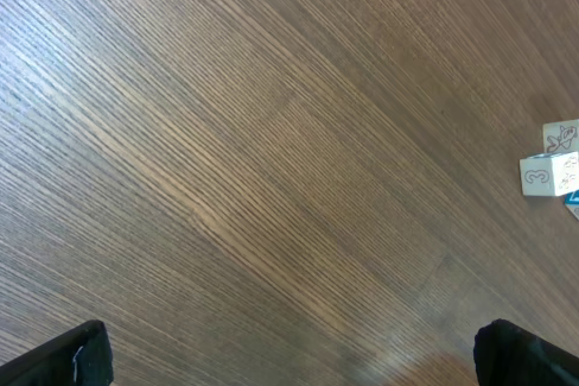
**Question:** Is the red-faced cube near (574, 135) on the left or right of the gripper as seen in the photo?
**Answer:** Right.

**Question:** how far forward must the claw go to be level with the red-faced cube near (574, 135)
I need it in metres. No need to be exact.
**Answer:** 0.22 m.

